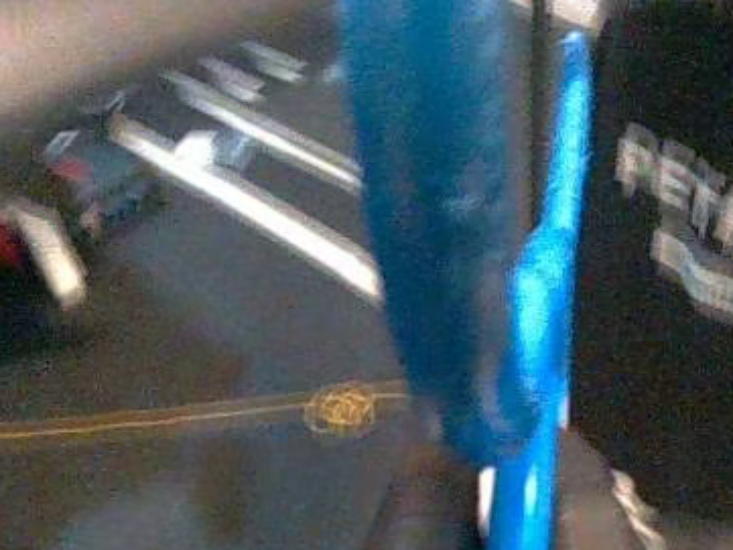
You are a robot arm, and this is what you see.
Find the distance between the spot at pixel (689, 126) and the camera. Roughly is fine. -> Somewhere near 22 in.
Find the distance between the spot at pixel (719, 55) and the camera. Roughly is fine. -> Somewhere near 20 in.
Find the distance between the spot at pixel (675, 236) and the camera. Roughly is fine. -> Somewhere near 24 in.
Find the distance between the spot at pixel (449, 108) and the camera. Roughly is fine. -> Somewhere near 3 in.
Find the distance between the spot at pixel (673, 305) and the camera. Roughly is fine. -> Somewhere near 24 in.
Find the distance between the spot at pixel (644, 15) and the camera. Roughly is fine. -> Somewhere near 22 in.
